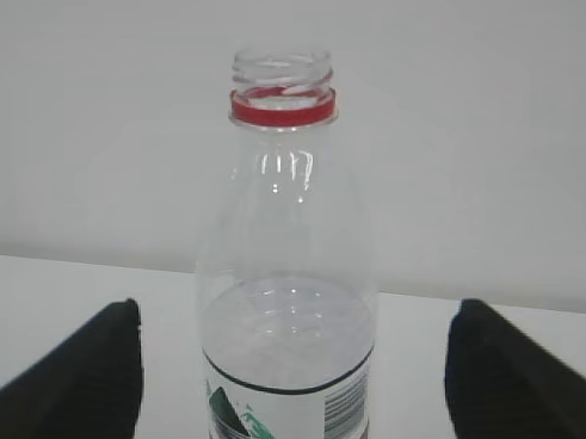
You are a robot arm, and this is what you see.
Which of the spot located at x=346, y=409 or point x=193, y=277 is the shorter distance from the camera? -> spot located at x=346, y=409
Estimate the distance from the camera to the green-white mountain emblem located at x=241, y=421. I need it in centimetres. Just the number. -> 20.0
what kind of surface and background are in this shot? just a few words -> plain white surface, pale grey wall behind
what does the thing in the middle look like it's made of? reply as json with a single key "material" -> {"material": "clear plastic"}
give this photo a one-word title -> bottle
